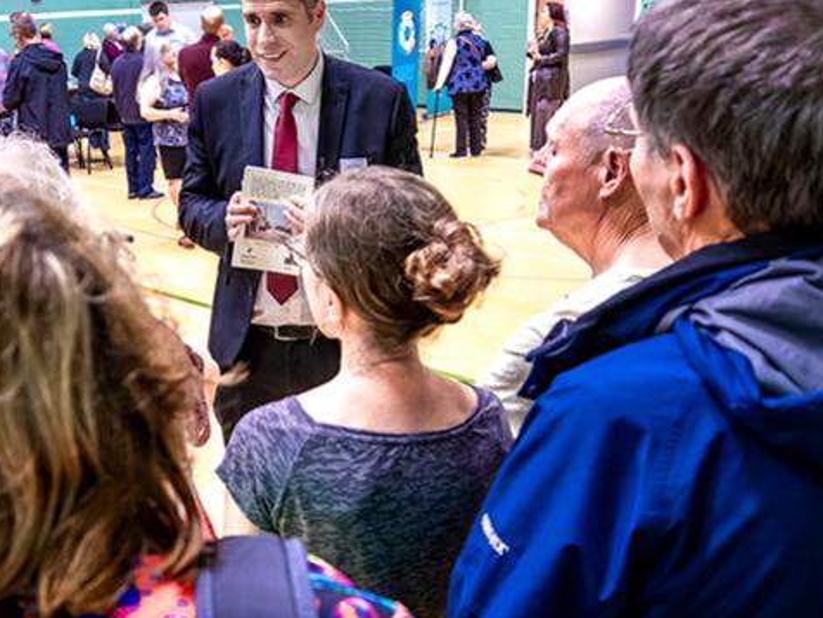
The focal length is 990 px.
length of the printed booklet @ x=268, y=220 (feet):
0.7
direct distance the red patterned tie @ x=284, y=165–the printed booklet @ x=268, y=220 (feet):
0.7
